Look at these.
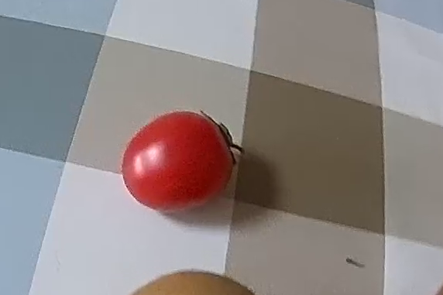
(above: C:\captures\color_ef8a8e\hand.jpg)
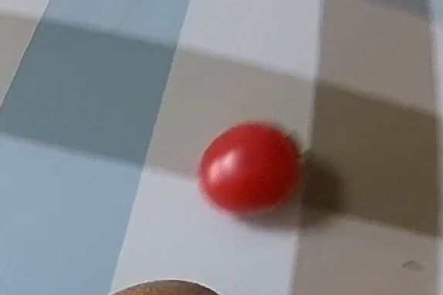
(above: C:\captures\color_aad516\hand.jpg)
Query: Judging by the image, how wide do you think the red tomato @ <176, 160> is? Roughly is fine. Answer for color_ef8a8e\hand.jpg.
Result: about 4 centimetres
